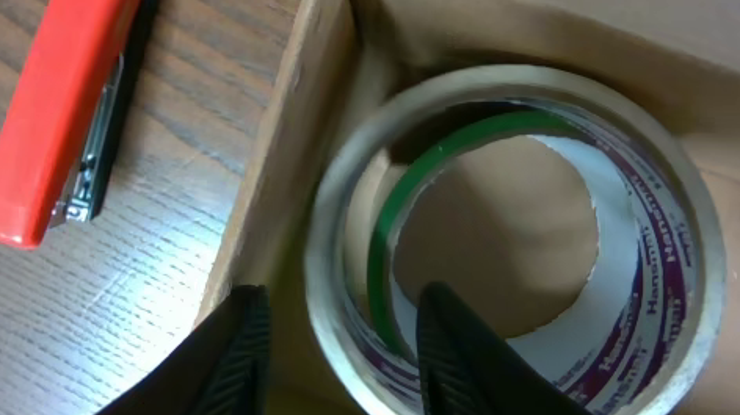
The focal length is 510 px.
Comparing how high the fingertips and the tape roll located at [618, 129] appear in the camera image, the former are lower.
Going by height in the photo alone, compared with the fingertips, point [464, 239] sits higher.
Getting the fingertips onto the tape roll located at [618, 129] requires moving 6.6 cm to the right, 2.3 cm up and 3.9 cm forward.
